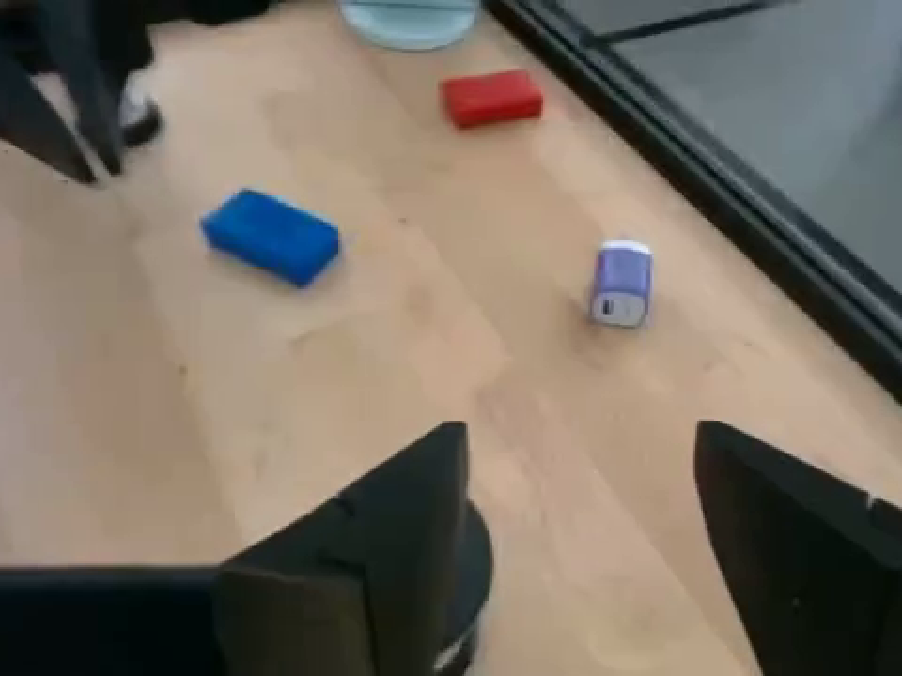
Q1. Give me the side offset to the purple-and-white plug at (621,299), measured from the fingertips. Tell me briefly.
A1. I'd say 38 millimetres right.

Q2. Ignoring left-right and up-down, how far ahead of the fingers along the tool axis is the purple-and-white plug at (621,299)? Tell me briefly.
A2. About 193 millimetres.

